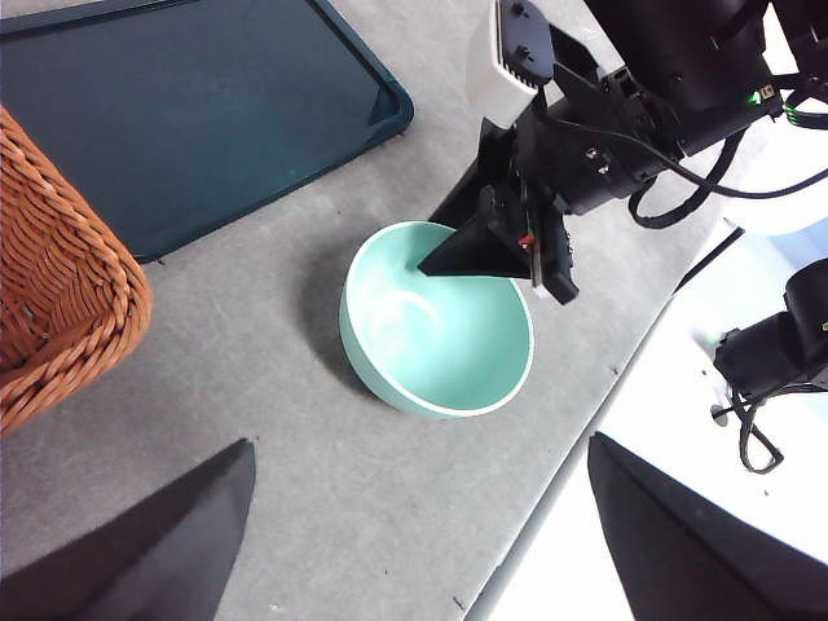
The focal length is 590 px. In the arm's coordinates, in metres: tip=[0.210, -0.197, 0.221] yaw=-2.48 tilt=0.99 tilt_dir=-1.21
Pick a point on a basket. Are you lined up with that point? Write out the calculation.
Basket: at (75, 298)
Going straight down, the gripper lands at: (252, 583)
Gap right in the image ≈ -0.101 m
Gap up in the image ≈ 0.101 m
Image right, in the arm's axes = (cos(yaw), sin(yaw)) = (cos(-2.48), sin(-2.48)) = (-0.789, -0.614)
Image up, in the arm's axes = (-sin(yaw), cos(yaw)) = (0.614, -0.789)
Move = gap right × image right + gap up × image up = -0.101 × (-0.789, -0.614) + 0.101 × (0.614, -0.789) = (0.142, -0.018) m
Target = tip + move = (0.210, -0.197) + (0.142, -0.018) = (0.352, -0.215) m
Distance to move = √(0.142² + (-0.018)²) = 0.143 m
Lined up (within 0.02 m)? 0.143 ≥ 0.02, so no
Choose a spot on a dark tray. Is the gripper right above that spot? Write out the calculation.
Dark tray: at (185, 113)
Going straight down, the gripper lands at: (252, 583)
Gap right in the image ≈ -0.086 m
Gap up in the image ≈ 0.261 m
Image right, in the arm's axes = (cos(yaw), sin(yaw)) = (cos(-2.48), sin(-2.48)) = (-0.789, -0.614)
Image up, in the arm's axes = (-sin(yaw), cos(yaw)) = (0.614, -0.789)
Move = gap right × image right + gap up × image up = -0.086 × (-0.789, -0.614) + 0.261 × (0.614, -0.789) = (0.228, -0.153) m
Target = tip + move = (0.210, -0.197) + (0.228, -0.153) = (0.438, -0.350) m
Distance to move = √(0.228² + (-0.153)²) = 0.275 m
Lined up (within 0.02 m)? 0.275 ≥ 0.02, so no
